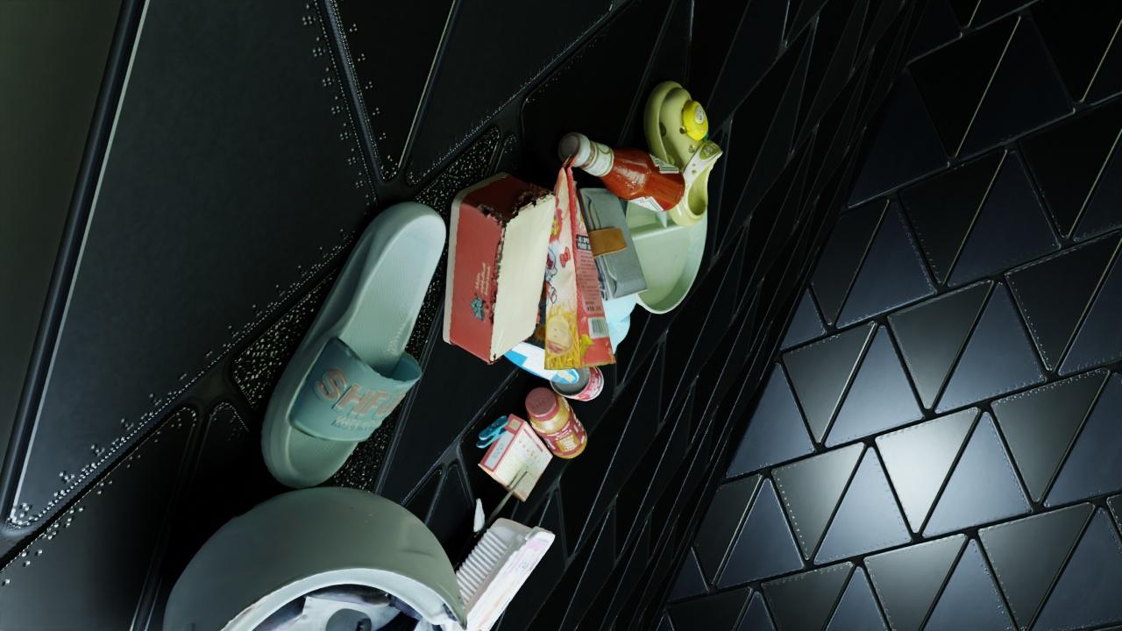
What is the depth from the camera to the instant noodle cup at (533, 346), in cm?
90.9
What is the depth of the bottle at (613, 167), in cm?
90.5
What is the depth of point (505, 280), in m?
0.73
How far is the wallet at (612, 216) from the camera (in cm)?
92.1
